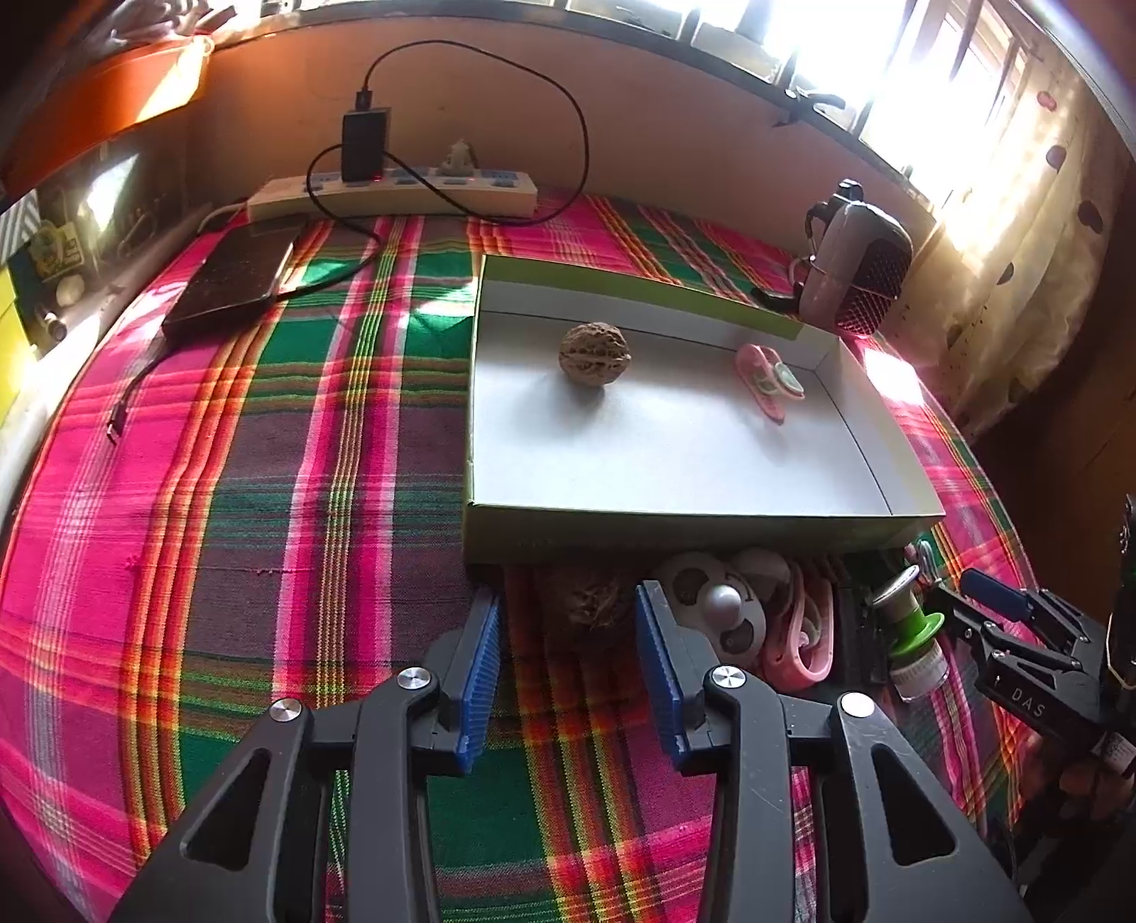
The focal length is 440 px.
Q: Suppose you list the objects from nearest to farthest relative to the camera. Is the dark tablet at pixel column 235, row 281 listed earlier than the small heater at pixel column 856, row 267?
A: yes
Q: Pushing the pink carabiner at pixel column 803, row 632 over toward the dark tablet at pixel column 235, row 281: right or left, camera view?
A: left
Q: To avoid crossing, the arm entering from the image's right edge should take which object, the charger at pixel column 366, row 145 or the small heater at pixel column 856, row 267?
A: the small heater
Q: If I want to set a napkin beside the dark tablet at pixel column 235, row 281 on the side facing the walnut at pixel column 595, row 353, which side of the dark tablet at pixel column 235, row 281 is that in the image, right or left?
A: right
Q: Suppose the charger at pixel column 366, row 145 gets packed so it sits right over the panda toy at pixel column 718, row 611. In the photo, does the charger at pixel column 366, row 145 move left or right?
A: right
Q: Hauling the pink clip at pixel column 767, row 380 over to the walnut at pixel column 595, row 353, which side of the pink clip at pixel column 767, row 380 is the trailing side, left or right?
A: right
